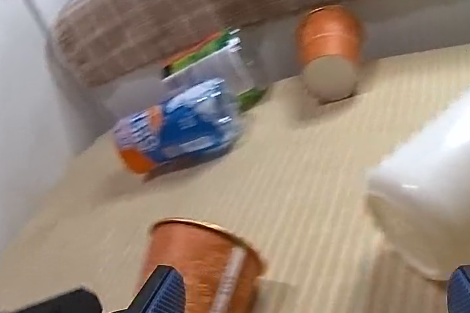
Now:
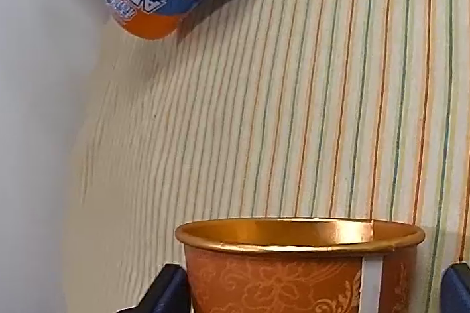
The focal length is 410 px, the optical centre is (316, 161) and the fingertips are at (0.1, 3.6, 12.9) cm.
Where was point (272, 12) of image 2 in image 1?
[213, 179]
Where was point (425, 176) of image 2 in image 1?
[273, 258]
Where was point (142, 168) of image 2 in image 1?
[89, 248]
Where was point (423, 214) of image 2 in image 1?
[268, 274]
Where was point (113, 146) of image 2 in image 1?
[65, 232]
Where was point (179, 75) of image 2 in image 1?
[138, 200]
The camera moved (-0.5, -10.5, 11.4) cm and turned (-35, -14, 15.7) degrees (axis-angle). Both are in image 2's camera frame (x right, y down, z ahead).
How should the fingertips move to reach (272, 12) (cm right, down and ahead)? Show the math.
Same point in image 1: (213, 179)
Lens distortion: too large to triangulate
Estimated depth: about 20.6 cm
Right of the camera: about -2.4 cm
Down from the camera: about -7.9 cm
Offset = (right, down, depth) - fingertips = (-2.4, -7.9, 20.6) - (0.1, 3.6, 12.9) = (-2.5, -11.5, 7.7) cm
Is that point where the fingertips would close? no
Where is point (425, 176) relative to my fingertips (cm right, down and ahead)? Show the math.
Same point in image 1: (273, 258)
Lens distortion: small
Corrected for the turn = (273, 258) rotated by (35, 14, -15.7) degrees = (369, -6)
Shift in y = -6 - 176 = -182 px
Pixels from centre = -6 - 161 = -167 px
Depth = (focal length * move down - pixels from centre * move ahead) / shift = (410 * (-10.5) - (-167) * 11.4) / (-182) = (-4305 - (-1903.8)) / (-182) = -2401.2 / (-182) = 13.2 cm
Right of the camera = (x - centre x) * depth / focal length = (425 - 316) * 13.2 / 410 = 3.5 cm
Down from the camera = (y - centre y) * depth / focal length = (176 - 161) * 13.2 / 410 = 0.5 cm
Offset = (right, down, depth) - fingertips = (3.5, 0.5, 13.2) - (0.1, 3.6, 12.9) = (3.4, -3.1, 0.3) cm
Is that point where the fingertips would close? no
